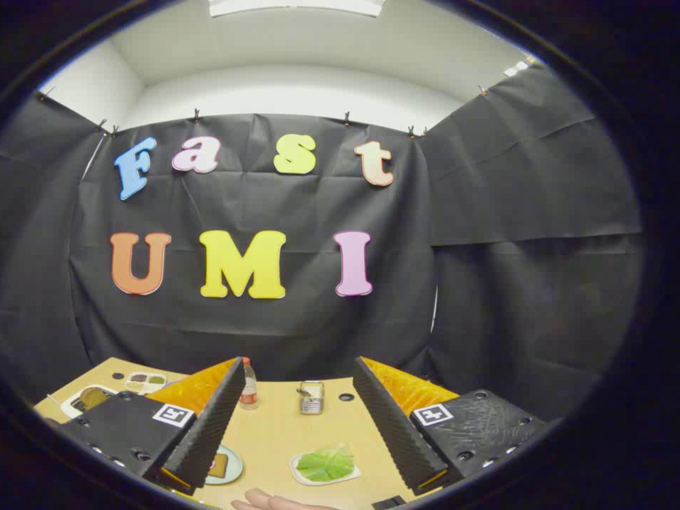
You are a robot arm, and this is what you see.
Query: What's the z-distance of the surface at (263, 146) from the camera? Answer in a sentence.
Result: The range from the camera to the surface at (263, 146) is 902 mm.
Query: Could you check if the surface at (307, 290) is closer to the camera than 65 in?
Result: Yes.
